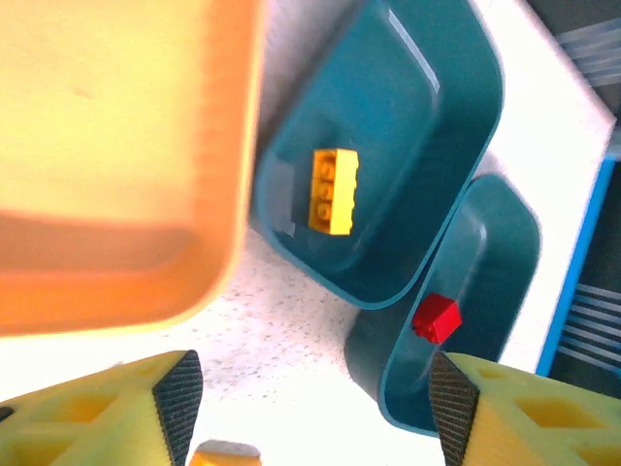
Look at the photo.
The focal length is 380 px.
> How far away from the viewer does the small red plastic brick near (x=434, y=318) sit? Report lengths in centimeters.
Close to 38.4 centimeters.
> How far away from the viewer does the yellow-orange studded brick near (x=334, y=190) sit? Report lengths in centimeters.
Close to 28.7 centimeters.
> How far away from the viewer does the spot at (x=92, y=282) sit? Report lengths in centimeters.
Close to 23.2 centimeters.
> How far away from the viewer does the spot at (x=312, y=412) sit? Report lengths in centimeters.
Close to 35.5 centimeters.
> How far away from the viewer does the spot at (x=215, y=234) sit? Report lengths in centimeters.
Close to 23.3 centimeters.
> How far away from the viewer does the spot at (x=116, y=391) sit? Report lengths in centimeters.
Close to 6.9 centimeters.
